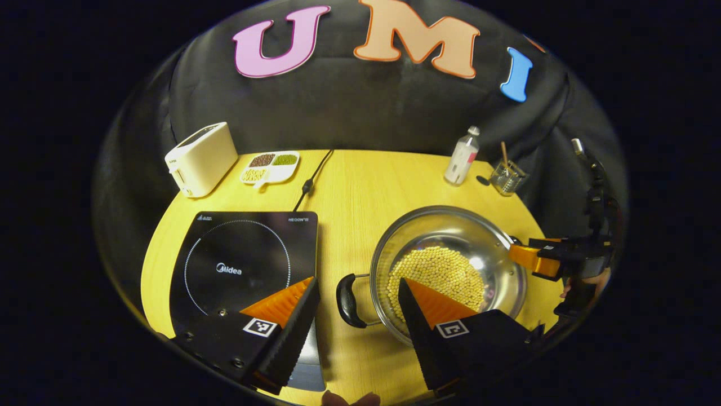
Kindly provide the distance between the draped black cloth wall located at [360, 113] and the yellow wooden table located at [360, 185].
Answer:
Approximately 24.5 cm.
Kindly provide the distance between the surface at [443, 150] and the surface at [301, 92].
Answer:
Approximately 49.5 cm.
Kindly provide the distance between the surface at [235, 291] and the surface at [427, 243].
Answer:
Approximately 30.3 cm.
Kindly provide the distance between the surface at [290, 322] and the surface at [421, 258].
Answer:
Approximately 23.2 cm.
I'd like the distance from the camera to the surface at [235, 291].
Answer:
Approximately 17.2 cm.
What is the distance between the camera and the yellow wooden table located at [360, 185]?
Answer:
Approximately 42.1 cm.
